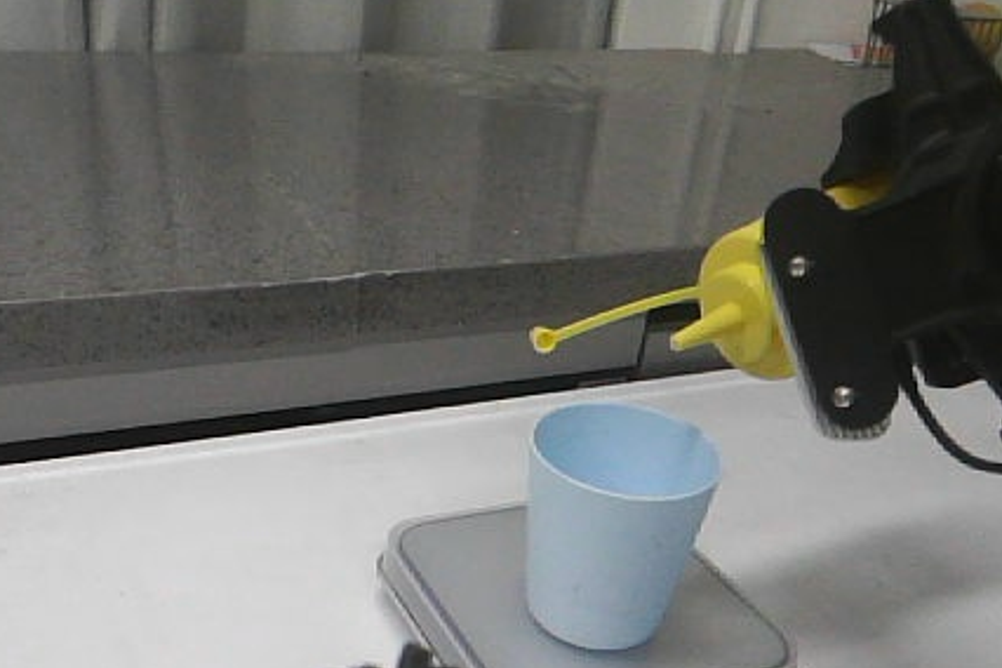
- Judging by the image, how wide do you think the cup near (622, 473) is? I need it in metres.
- 0.068 metres
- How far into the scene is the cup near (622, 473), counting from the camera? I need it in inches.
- 19.4 inches
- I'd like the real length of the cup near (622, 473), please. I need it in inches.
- 4.0 inches
